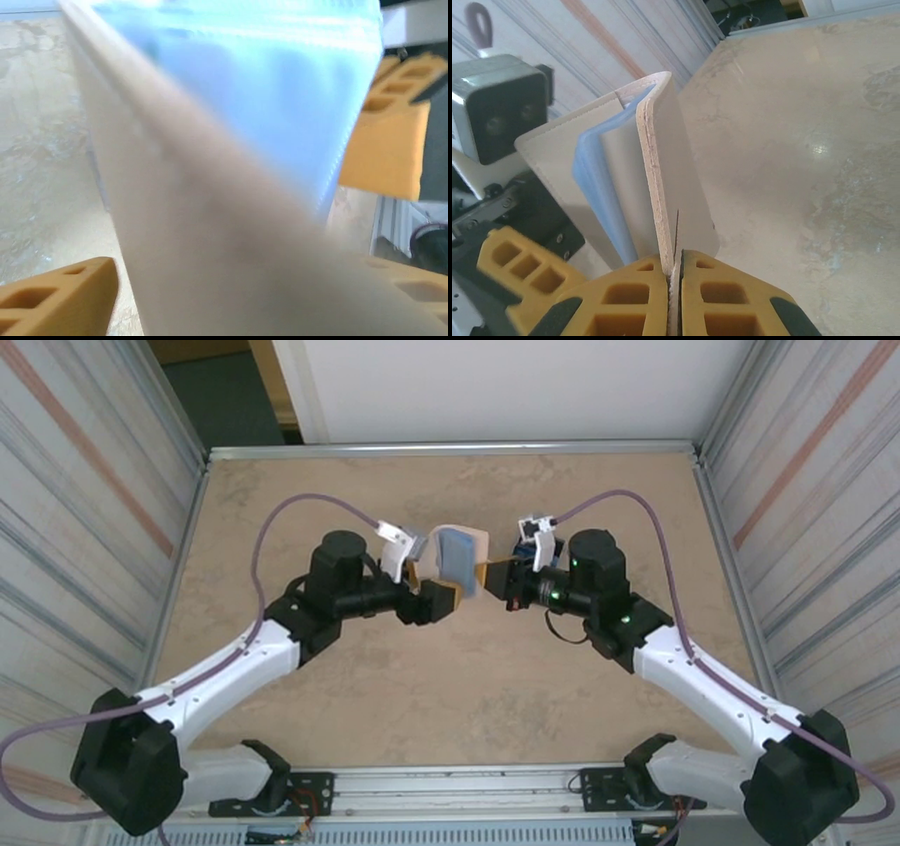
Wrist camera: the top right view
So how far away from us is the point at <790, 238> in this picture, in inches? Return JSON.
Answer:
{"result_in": 13.0}
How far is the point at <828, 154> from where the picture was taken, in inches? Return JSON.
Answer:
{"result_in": 14.3}
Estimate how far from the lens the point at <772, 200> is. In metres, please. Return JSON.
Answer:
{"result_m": 0.377}
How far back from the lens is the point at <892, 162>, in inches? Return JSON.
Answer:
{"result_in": 12.1}
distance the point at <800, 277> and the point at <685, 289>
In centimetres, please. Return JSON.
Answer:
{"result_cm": 28.4}
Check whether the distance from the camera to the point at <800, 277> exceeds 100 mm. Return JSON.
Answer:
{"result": true}
